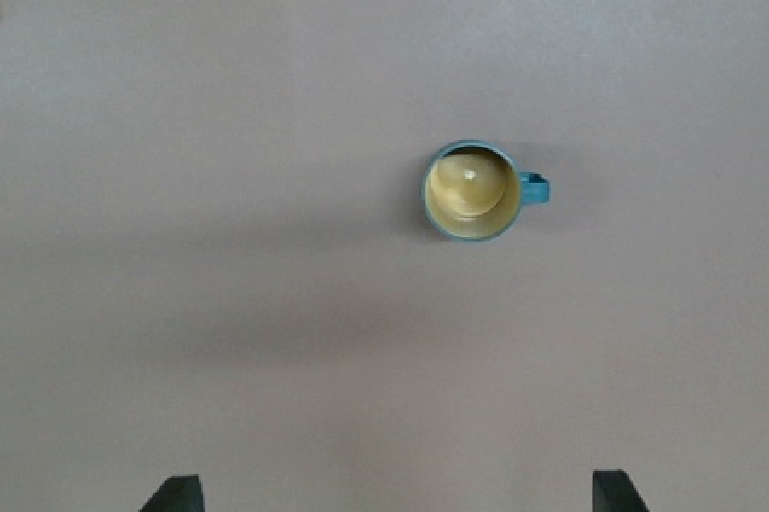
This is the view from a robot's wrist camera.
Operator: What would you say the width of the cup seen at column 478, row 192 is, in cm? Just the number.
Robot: 9.6
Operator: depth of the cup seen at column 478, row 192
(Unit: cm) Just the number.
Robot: 62.7
